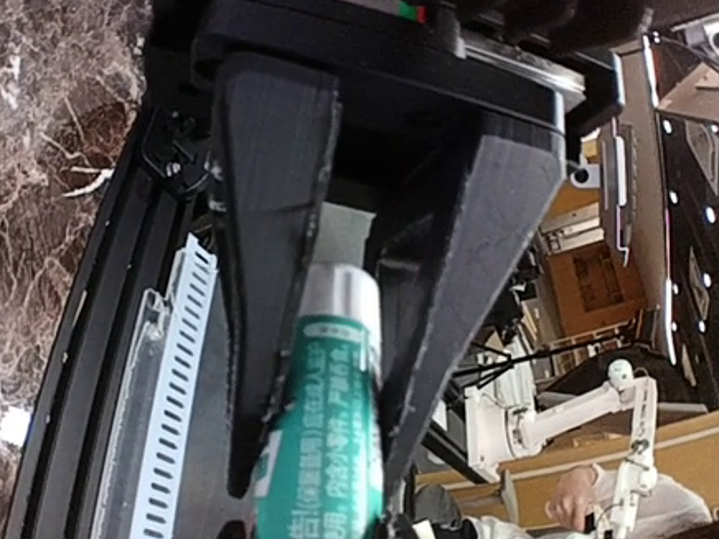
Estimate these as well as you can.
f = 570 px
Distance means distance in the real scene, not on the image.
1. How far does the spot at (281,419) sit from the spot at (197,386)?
approx 33.6 centimeters
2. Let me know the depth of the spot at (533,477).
Its depth is about 205.5 centimeters.
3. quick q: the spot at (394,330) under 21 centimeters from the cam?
Yes.
